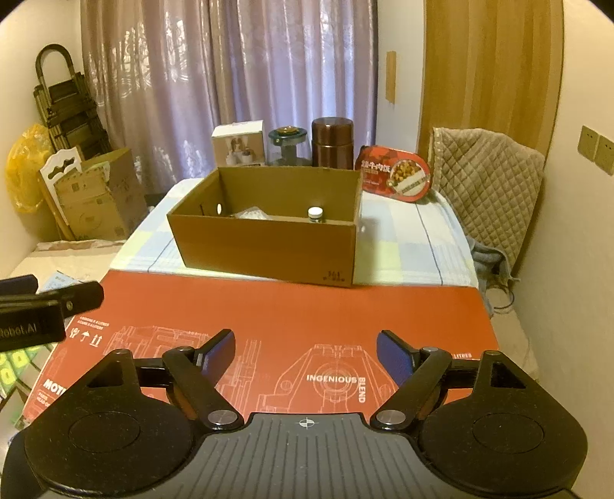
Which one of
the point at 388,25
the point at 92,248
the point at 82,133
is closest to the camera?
the point at 388,25

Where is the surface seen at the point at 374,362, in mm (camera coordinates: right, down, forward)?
(95, 136, 378)

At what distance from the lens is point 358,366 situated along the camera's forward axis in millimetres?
375

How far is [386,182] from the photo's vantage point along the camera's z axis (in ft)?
2.313

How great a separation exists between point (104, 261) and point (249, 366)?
3.352ft

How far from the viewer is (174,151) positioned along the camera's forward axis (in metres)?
1.620

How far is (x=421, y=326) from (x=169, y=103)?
5.832 feet

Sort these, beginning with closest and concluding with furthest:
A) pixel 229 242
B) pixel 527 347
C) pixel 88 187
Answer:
1. pixel 229 242
2. pixel 527 347
3. pixel 88 187

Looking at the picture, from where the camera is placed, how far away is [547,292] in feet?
2.303

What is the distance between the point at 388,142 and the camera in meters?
1.136

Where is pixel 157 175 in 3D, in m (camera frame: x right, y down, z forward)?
(-1.037, -0.626, 1.736)

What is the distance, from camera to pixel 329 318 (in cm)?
44.3

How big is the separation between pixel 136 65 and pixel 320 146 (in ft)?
4.926

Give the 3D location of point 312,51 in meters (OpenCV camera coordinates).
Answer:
(0.031, -1.101, 1.181)

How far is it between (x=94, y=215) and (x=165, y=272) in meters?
0.952

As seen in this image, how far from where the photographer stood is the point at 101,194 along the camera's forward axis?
1036mm

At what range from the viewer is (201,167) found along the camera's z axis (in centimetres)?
169.0

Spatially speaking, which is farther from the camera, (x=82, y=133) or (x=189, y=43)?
(x=82, y=133)

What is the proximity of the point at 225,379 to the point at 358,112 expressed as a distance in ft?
4.932

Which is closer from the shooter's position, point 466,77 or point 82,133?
point 466,77

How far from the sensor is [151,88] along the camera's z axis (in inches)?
51.59

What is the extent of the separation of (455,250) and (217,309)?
1.592ft

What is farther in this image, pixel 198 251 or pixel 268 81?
pixel 268 81
